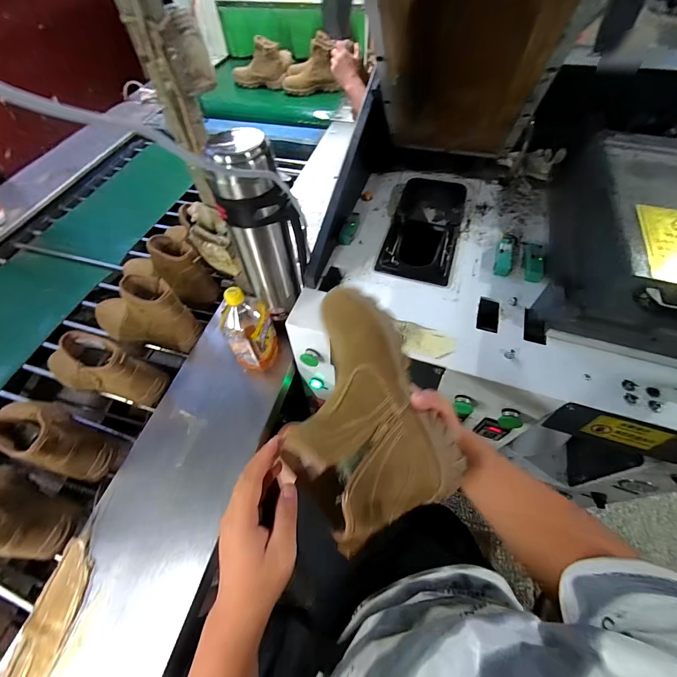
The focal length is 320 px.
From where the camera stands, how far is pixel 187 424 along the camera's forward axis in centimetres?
66.2

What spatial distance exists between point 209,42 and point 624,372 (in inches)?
112.90

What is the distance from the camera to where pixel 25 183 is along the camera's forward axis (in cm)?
126.8

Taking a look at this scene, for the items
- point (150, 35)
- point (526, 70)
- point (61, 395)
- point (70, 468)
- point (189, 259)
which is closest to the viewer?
point (150, 35)

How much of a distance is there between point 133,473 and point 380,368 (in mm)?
553

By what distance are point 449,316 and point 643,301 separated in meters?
0.272

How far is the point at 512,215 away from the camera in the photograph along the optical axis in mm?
775

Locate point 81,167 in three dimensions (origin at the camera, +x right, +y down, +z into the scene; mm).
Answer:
(-1098, -730, 1369)

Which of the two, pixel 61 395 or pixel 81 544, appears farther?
pixel 61 395

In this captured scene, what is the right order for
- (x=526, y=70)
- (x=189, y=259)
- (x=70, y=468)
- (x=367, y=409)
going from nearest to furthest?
(x=367, y=409) < (x=526, y=70) < (x=70, y=468) < (x=189, y=259)

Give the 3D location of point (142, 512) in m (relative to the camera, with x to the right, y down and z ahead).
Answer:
(-0.355, 0.317, 0.572)

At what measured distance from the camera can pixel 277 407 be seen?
2.309 feet

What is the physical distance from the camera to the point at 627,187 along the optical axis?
1.920 ft

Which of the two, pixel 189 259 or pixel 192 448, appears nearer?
pixel 192 448

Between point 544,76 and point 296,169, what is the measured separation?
909 mm

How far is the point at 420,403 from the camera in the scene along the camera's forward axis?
366 mm

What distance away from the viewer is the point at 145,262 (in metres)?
0.893

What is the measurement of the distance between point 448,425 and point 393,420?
0.076 m

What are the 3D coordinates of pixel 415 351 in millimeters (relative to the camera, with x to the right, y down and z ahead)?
(135, 24, 566)

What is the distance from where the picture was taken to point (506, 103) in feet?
1.981

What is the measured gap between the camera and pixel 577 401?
20.03 inches

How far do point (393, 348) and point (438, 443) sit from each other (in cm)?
11.7

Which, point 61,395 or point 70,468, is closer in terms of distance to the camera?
point 70,468
